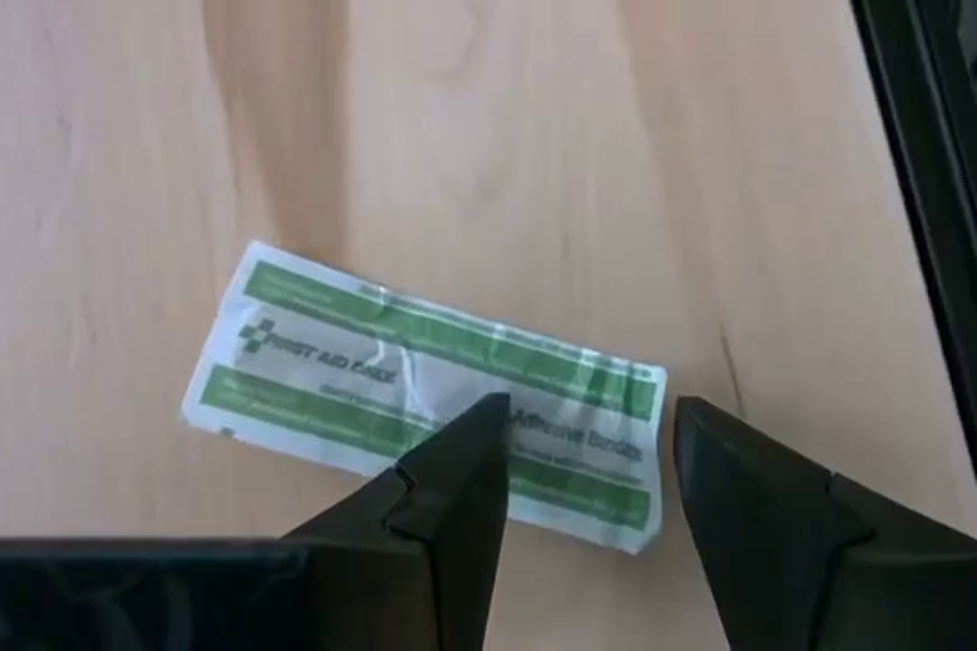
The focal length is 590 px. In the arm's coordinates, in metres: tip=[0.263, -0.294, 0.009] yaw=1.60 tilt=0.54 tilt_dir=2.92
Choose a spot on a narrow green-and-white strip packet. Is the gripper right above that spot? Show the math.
Narrow green-and-white strip packet: at (417, 393)
Where the gripper would land: (591, 432)
Gap right in the picture ≈ -0.033 m
Gap up in the picture ≈ 0.007 m
Picture right, in the arm's axes = (cos(yaw), sin(yaw)) = (cos(1.60), sin(1.60)) = (-0.029, 1.000)
Picture up, in the arm's axes = (-sin(yaw), cos(yaw)) = (-1.000, -0.029)
Move = gap right * picture right + gap up * picture up = -0.033 * (-0.029, 1.000) + 0.007 * (-1.000, -0.029) = (-0.006, -0.033) m
Target = tip + move = (0.263, -0.294) + (-0.006, -0.033) = (0.257, -0.327) m
Distance to move = sqrt((-0.006)^2 + (-0.033)^2) = 0.034 m
Lined up (within 0.02 m)? 0.034 >= 0.02, so no
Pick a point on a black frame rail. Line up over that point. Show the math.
Black frame rail: at (952, 272)
Where the gripper would land: (591, 432)
Gap right in the picture ≈ 0.077 m
Gap up in the picture ≈ 0.033 m
Picture right, in the arm's axes = (cos(yaw), sin(yaw)) = (cos(1.60), sin(1.60)) = (-0.029, 1.000)
Picture up, in the arm's axes = (-sin(yaw), cos(yaw)) = (-1.000, -0.029)
Move = gap right * picture right + gap up * picture up = 0.077 * (-0.029, 1.000) + 0.033 * (-1.000, -0.029) = (-0.035, 0.076) m
Target = tip + move = (0.263, -0.294) + (-0.035, 0.076) = (0.228, -0.218) m
Distance to move = sqrt((-0.035)^2 + 0.076^2) = 0.084 m
Already lined up (within 0.02 m)? 0.084 >= 0.02, so no
